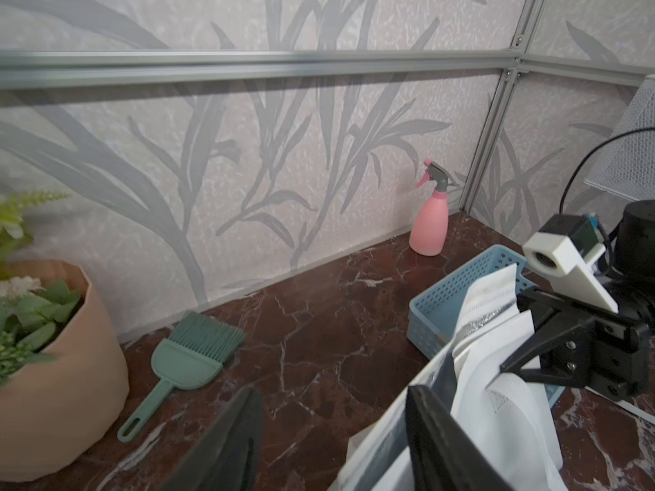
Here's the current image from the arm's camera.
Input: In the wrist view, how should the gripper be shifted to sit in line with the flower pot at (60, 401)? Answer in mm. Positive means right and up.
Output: (-289, -183)
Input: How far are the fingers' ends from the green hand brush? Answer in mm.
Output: 447
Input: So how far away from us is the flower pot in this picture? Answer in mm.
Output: 291
